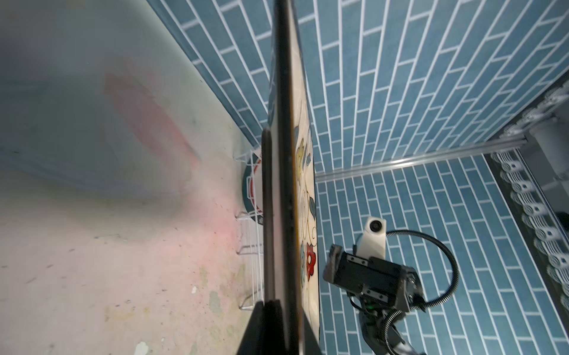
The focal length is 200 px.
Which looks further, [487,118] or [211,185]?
[487,118]

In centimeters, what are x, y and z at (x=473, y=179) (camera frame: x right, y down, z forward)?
(73.1, -3.8, 74.5)

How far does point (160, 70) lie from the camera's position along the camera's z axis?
315 millimetres

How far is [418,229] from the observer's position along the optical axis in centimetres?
75.8

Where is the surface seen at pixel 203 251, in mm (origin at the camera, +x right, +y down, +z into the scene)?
(-132, 102, 356)

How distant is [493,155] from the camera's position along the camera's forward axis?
29.29 inches

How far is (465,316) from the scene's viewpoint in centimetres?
64.8

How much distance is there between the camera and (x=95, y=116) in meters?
0.215

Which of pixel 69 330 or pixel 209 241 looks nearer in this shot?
pixel 69 330

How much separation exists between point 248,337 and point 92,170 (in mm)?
240

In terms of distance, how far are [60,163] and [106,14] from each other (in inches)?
7.38

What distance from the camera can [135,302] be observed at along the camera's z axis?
23.1cm

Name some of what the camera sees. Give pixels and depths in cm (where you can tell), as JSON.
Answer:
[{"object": "flowered plate", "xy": [286, 185]}, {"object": "dish rack", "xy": [250, 261], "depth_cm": 52.9}, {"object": "round plate", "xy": [250, 185], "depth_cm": 50.6}]

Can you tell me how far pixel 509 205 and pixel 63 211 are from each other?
1124 millimetres

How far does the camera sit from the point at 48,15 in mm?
190

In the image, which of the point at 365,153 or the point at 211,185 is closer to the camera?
the point at 211,185

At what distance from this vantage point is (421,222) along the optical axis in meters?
0.761

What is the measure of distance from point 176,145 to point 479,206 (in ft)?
3.232
